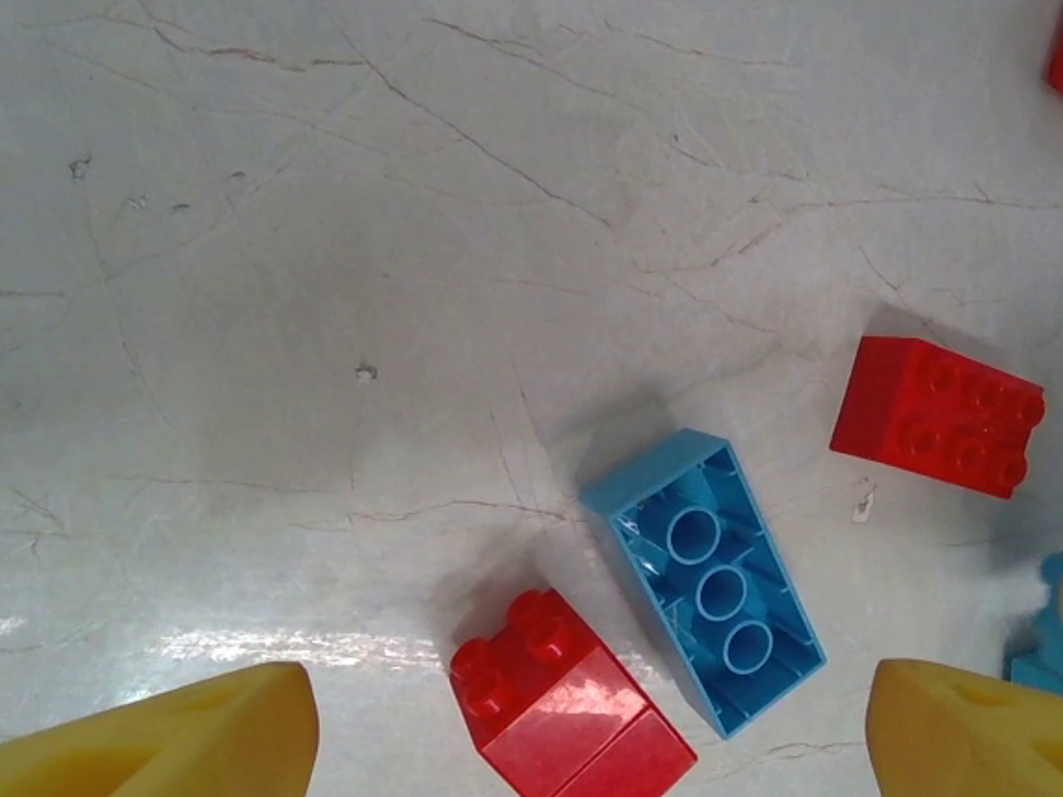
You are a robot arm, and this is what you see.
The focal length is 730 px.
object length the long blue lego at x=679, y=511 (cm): 6.6
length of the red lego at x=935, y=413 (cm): 5.0
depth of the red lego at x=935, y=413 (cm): 18.0
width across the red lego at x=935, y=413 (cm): 3.1
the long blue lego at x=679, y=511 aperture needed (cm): 3.3
